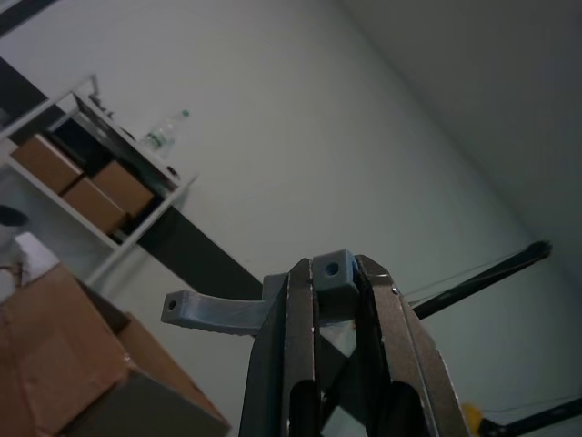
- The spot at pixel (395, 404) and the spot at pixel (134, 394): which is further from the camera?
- The spot at pixel (134, 394).
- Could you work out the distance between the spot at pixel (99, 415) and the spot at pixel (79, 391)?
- About 1.0 inches.
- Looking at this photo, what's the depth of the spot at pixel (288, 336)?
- About 3.0 inches.
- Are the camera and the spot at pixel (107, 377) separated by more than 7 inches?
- Yes.
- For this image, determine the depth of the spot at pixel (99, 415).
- About 8.9 inches.
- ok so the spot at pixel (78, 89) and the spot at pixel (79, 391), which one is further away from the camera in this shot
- The spot at pixel (78, 89).
